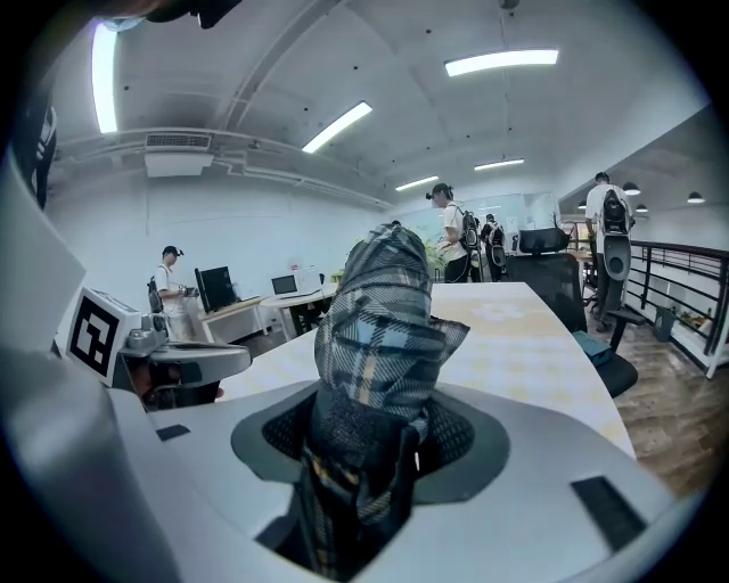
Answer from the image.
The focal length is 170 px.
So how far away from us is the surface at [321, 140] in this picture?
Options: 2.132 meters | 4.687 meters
2.132 meters
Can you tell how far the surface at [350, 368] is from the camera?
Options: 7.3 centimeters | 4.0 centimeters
7.3 centimeters
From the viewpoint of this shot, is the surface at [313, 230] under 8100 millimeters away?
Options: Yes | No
Yes
